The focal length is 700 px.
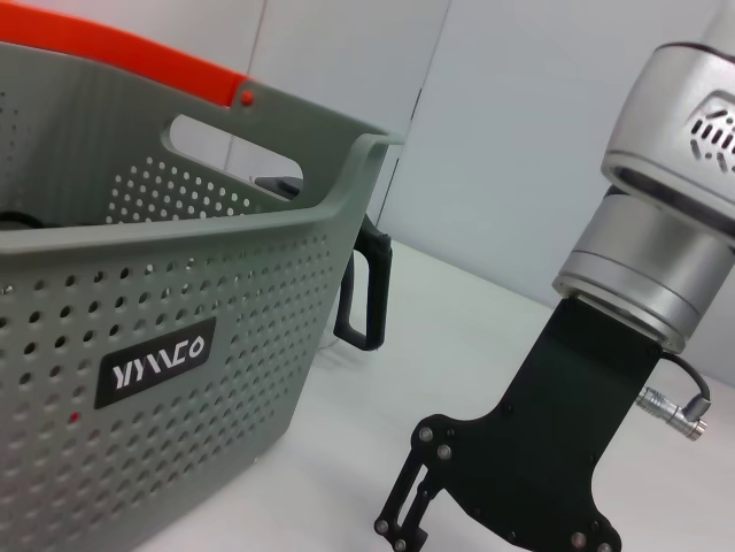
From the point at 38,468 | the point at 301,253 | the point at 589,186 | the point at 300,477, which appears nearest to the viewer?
the point at 38,468

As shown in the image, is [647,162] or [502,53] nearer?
[647,162]

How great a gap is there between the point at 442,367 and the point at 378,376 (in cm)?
8.5

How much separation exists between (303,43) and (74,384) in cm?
56.1

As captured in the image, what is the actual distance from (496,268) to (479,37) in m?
0.312

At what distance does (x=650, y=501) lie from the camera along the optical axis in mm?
507

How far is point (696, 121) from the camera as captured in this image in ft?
0.836

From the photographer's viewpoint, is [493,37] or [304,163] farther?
[493,37]

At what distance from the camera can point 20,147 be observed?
456mm

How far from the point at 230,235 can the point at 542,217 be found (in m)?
0.742

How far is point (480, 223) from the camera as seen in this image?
974mm

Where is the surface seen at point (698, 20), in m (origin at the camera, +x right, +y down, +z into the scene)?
(0.393, -0.303, 0.819)

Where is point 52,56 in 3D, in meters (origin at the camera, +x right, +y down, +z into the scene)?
(-0.197, -0.143, 0.451)

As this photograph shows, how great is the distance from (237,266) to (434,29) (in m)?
0.779

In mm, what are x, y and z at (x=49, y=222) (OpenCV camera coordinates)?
(-214, -40, 486)

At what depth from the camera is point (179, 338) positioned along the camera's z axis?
26.3 centimetres

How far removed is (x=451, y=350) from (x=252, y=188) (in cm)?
29.6

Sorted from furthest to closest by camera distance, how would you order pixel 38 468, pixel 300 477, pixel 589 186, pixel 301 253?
pixel 589 186 → pixel 300 477 → pixel 301 253 → pixel 38 468

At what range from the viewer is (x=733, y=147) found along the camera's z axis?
0.250 m

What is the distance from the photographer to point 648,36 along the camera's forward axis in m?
0.846

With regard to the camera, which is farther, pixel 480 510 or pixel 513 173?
pixel 513 173

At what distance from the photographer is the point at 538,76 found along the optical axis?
2.994 feet

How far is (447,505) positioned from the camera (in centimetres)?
41.7
